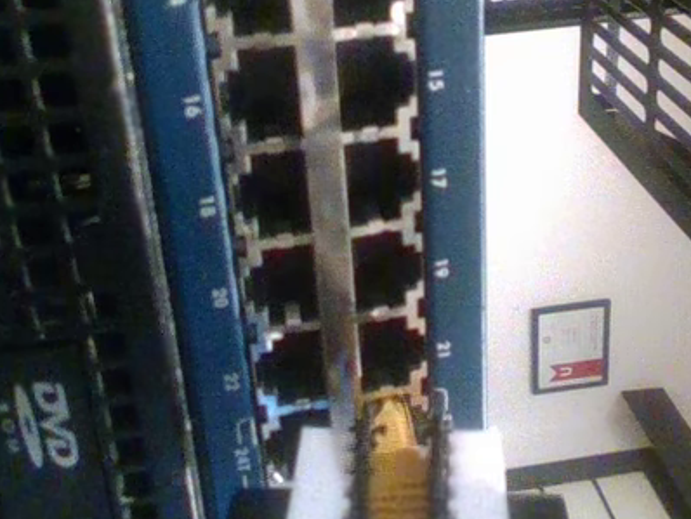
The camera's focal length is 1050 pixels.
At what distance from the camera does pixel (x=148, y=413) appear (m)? 0.138 metres
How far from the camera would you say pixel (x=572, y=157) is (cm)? 402.3 centimetres
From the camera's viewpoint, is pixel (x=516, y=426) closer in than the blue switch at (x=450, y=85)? no
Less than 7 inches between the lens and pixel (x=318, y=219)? yes
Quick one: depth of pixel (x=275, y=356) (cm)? 15.2 centimetres
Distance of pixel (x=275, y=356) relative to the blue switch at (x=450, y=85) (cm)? 4.6 centimetres
